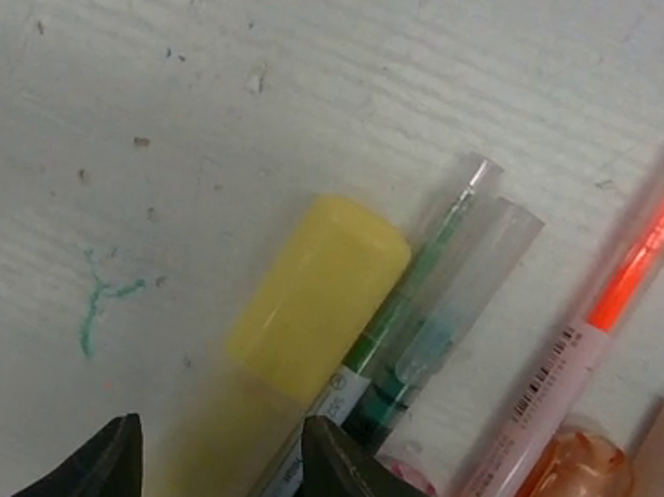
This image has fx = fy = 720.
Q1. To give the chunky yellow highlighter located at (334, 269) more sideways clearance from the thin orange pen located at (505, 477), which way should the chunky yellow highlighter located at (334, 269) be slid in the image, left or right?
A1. left

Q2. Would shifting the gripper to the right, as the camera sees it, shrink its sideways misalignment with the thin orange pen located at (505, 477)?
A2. yes

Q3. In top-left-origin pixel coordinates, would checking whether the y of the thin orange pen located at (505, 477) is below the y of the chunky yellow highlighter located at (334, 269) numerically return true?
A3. no

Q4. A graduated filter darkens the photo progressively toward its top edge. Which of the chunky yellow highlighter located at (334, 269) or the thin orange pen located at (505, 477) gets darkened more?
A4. the chunky yellow highlighter

